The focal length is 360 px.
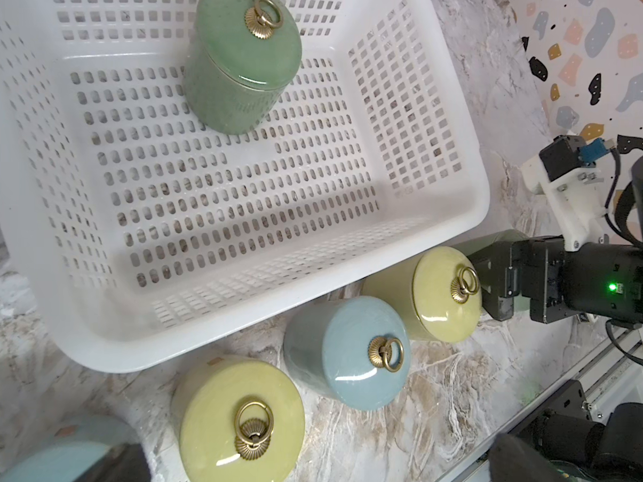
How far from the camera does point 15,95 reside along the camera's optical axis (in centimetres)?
20.2

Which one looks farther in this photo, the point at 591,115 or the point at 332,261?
the point at 591,115

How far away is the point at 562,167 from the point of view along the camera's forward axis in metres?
0.309

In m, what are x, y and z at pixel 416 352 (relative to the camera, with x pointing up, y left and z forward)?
(-0.116, -0.104, 0.392)

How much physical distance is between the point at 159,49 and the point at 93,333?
9.46 inches

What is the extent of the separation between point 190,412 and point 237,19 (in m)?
0.241

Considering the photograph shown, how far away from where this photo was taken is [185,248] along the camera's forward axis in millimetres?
299

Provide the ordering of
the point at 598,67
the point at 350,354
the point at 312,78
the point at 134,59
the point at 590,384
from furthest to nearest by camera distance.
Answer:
the point at 598,67 → the point at 590,384 → the point at 312,78 → the point at 134,59 → the point at 350,354

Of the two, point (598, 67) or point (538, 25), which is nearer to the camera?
point (598, 67)

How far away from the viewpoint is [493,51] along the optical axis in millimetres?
562

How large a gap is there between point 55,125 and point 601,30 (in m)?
0.739

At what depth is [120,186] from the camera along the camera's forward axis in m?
0.284

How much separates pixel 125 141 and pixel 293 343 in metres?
0.208

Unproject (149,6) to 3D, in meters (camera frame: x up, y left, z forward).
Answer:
(0.169, 0.133, 0.282)

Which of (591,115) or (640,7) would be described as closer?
(640,7)

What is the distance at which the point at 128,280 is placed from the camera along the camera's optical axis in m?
0.274

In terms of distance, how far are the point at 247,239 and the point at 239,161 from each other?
2.74 inches

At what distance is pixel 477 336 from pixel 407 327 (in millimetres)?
166

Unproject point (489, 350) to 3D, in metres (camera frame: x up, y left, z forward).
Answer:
(-0.129, -0.209, 0.445)

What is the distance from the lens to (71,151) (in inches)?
10.41

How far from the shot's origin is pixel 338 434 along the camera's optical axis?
1.095ft

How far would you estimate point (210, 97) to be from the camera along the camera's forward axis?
11.16 inches

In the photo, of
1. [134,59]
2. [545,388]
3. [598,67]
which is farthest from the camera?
[598,67]
